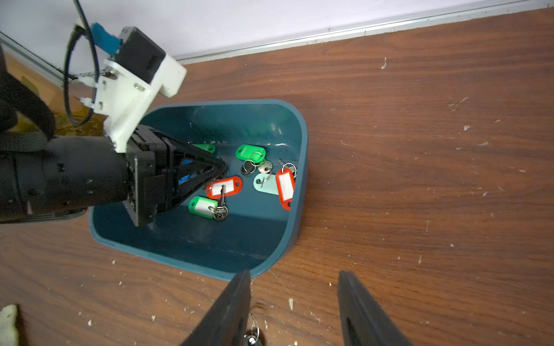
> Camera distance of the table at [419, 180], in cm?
20.4cm
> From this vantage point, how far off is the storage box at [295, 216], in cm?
16.3cm
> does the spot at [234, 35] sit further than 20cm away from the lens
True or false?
true
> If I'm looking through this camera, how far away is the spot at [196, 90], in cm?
38.8cm
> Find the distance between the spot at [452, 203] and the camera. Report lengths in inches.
7.4in
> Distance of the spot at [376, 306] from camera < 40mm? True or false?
false
